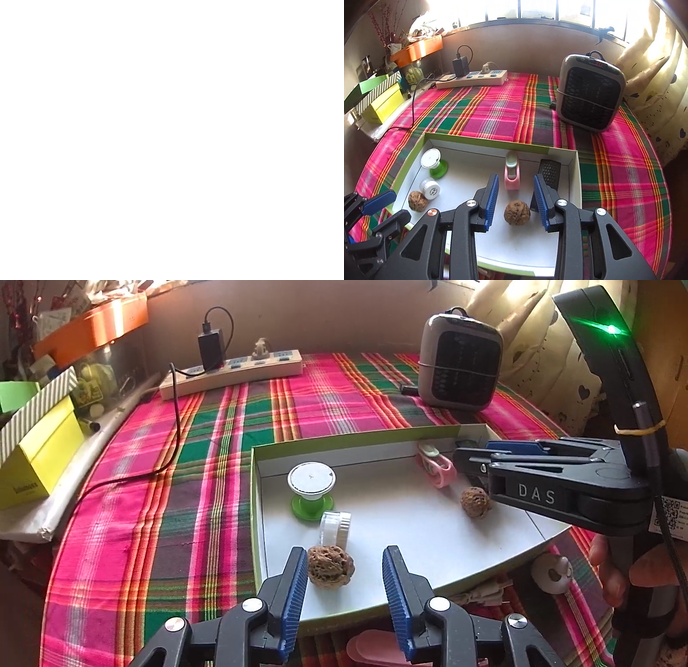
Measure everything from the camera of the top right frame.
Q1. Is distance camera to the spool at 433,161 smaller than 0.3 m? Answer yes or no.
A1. yes

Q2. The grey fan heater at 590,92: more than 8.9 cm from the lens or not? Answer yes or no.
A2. yes

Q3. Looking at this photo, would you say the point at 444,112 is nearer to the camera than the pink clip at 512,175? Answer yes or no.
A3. no

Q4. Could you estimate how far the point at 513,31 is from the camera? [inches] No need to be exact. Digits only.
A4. 14

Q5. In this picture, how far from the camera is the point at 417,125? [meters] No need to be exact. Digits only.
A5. 0.26

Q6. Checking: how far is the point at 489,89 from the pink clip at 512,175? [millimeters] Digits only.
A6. 277

